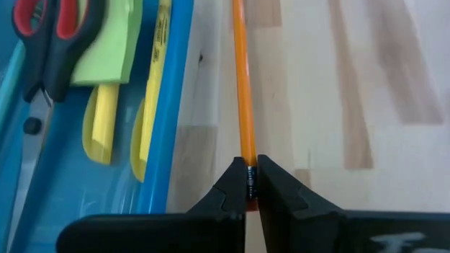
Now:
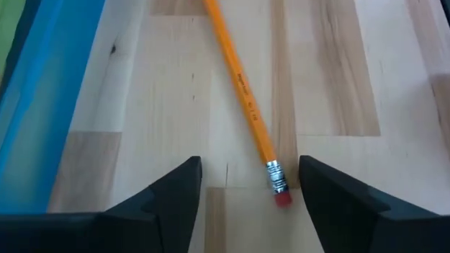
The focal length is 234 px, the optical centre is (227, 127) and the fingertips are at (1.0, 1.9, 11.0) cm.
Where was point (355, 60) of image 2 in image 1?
[411, 56]
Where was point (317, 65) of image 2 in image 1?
[377, 62]
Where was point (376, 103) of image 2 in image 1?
[436, 91]
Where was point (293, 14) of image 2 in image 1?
[350, 15]
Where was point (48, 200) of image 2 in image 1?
[168, 186]
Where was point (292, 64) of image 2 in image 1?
[355, 63]
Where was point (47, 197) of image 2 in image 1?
[167, 184]
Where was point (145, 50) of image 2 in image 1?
[227, 57]
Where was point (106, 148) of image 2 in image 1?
[205, 140]
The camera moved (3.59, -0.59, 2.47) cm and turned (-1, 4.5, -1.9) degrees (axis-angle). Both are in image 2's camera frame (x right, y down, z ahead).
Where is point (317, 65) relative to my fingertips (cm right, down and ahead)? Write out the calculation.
In image 1: (377, 62)
Lens distortion: small
With the camera's turn undone = (377, 62) rotated by (1, -4.5, 1.9) degrees = (355, 65)
Parallax in x = 355 − 317 = 38 px
Pixels from centre = 355 − 227 = 128 px
Depth = (focal length × move right − pixels from centre × move ahead) ÷ parallax = (234 × 3.59 − 128 × 2.47) ÷ 38 = (840.06 − 316.16) ÷ 38 = 523.9 ÷ 38 = 13.8 cm
Right of the camera = (x − centre x) × depth ÷ focal length = (317 − 227) × 13.8 ÷ 234 = 5.3 cm
Down from the camera = (y − centre y) × depth ÷ focal length = (65 − 127) × 13.8 ÷ 234 = -3.7 cm
From the fingertips = (right, down, depth) − fingertips = (5.3, -3.7, 13.8) − (1.0, 1.9, 11.0) = (4.3, -5.6, 2.8) cm
Would closing now pinch that exact spot? no
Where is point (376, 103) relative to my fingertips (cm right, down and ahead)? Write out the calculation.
In image 1: (436, 91)
Lens distortion: small, but there's too little parallax to triangulate reliably
Estimated depth ≈ 12.3 cm
Right of the camera = (x − centre x) × depth ÷ focal length = (376 − 227) × 12.3 ÷ 234 = 7.8 cm
Down from the camera = (y − centre y) × depth ÷ focal length = (103 − 127) × 12.3 ÷ 234 = -1.3 cm
From the fingertips = (right, down, depth) − fingertips = (7.8, -1.3, 12.3) − (1.0, 1.9, 11.0) = (6.8, -3.2, 1.3) cm
Would closing now pinch that exact spot? no
